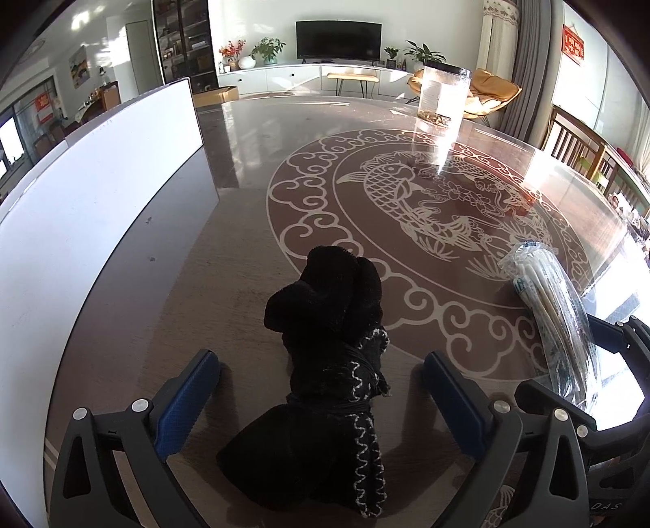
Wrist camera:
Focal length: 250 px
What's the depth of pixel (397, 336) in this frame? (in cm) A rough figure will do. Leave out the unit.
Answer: 12
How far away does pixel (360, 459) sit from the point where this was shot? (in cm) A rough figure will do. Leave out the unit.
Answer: 6
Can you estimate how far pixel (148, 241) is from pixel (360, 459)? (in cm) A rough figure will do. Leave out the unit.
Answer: 20
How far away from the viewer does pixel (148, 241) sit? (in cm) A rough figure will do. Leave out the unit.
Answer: 17
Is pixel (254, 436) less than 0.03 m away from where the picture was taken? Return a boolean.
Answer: False
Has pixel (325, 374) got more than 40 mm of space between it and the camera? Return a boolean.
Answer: True
